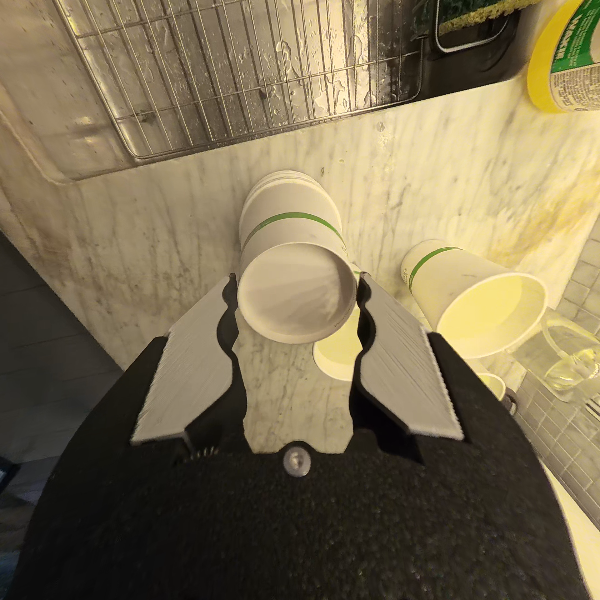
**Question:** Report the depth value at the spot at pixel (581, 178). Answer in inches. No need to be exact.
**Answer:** 10

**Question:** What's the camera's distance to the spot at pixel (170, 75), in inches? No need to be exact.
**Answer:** 13

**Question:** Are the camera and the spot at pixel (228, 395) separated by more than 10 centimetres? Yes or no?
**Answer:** no

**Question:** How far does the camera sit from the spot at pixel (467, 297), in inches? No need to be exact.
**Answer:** 8

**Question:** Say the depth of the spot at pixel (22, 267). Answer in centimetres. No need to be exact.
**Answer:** 113

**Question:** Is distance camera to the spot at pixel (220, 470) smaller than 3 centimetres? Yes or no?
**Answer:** no

